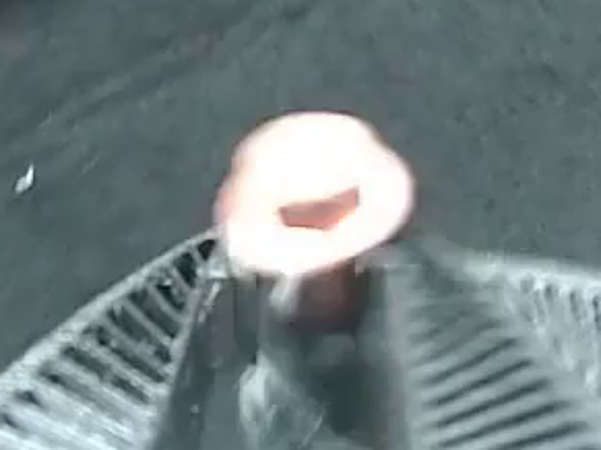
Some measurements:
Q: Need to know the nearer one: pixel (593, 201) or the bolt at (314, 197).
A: The bolt at (314, 197)
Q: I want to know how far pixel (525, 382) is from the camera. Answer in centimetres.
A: 9.2 centimeters
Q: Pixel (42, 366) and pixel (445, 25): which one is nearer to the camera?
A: Pixel (42, 366)
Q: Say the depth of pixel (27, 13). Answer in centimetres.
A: 23.1 centimeters
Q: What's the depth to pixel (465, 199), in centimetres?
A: 23.8 centimeters
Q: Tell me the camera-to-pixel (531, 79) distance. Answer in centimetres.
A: 24.6 centimeters
